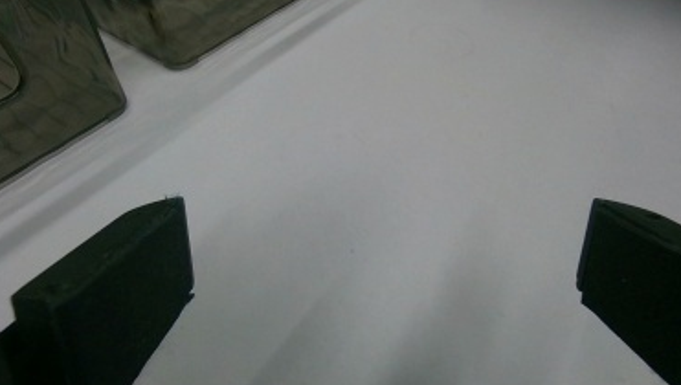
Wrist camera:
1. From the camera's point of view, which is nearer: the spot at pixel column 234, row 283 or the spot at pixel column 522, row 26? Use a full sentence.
Between the spot at pixel column 234, row 283 and the spot at pixel column 522, row 26, the one that comes first in depth is the spot at pixel column 234, row 283.
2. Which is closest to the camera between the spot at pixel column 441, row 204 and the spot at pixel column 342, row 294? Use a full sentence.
Out of the spot at pixel column 441, row 204 and the spot at pixel column 342, row 294, closest to the camera is the spot at pixel column 342, row 294.
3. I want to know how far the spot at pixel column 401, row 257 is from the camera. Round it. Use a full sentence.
The estimated depth of the spot at pixel column 401, row 257 from the camera is 15 cm.
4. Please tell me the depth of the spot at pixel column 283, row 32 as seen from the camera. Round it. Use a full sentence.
The range from the camera to the spot at pixel column 283, row 32 is 24 cm.
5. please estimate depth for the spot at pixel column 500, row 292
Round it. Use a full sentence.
The spot at pixel column 500, row 292 appears at a camera distance of 14 cm.
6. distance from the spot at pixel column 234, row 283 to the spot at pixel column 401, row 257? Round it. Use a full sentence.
The direct distance between the spot at pixel column 234, row 283 and the spot at pixel column 401, row 257 works out to 6 cm.
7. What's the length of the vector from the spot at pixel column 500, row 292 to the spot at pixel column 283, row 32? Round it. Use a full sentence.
The spot at pixel column 283, row 32 lies at a distance from the spot at pixel column 500, row 292 of about 19 cm.
